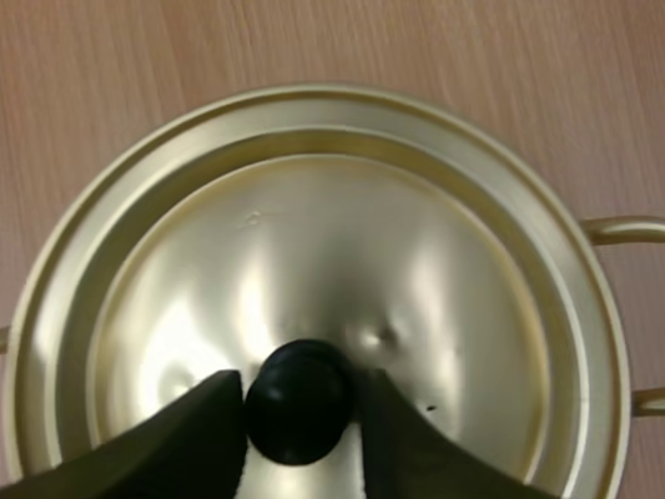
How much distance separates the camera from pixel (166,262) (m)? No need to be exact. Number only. 0.15
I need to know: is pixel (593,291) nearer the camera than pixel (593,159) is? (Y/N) Y
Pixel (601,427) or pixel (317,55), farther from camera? pixel (317,55)
